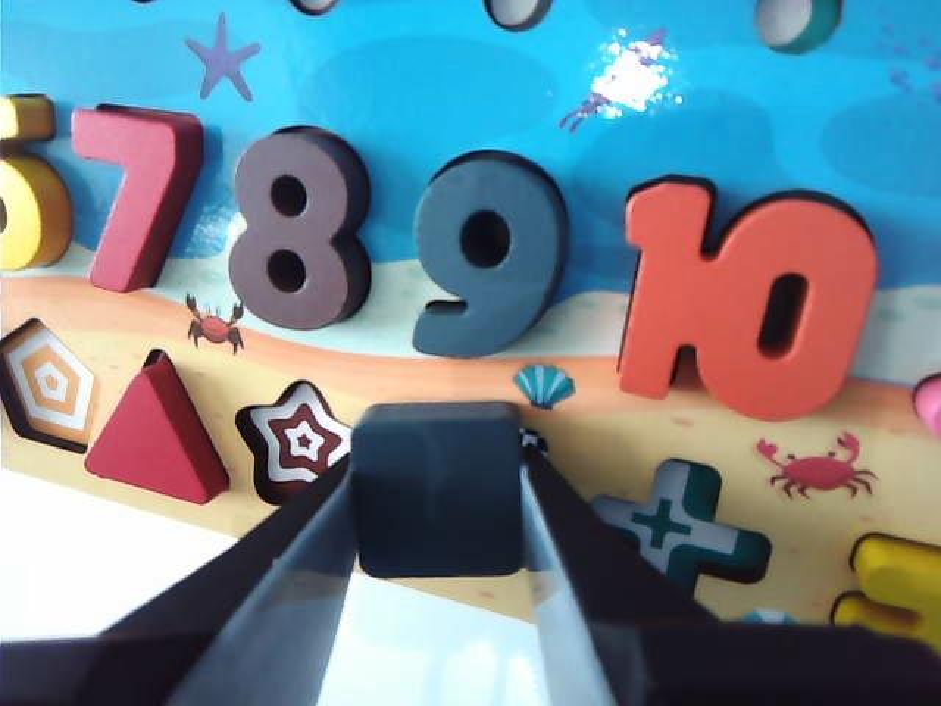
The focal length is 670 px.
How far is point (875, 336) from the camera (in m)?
0.113
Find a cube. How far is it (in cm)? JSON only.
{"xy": [438, 490], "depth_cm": 12.6}
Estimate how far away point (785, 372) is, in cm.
11.2
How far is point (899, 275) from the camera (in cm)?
11.0
